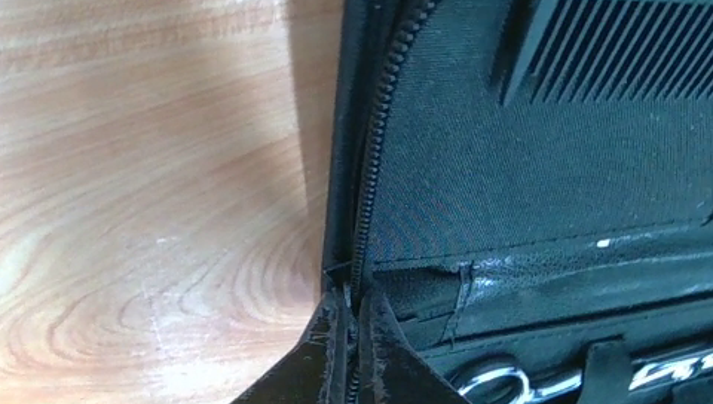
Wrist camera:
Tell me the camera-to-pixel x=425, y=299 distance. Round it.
16 centimetres
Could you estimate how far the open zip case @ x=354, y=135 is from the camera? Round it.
13 centimetres
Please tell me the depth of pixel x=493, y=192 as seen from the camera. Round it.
14 centimetres
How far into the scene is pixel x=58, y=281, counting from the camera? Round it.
13 centimetres
